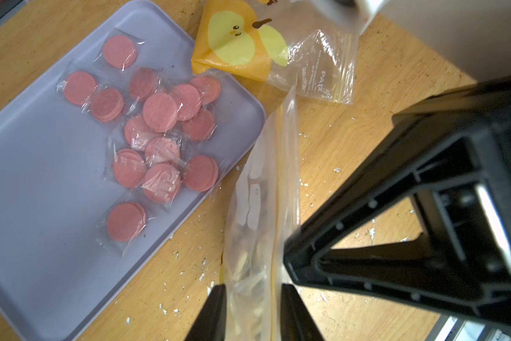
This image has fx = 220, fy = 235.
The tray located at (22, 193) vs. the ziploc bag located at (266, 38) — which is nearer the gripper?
the ziploc bag
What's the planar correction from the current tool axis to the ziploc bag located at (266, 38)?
right: 1.9 cm, up: 10.6 cm
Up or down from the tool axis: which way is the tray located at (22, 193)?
down
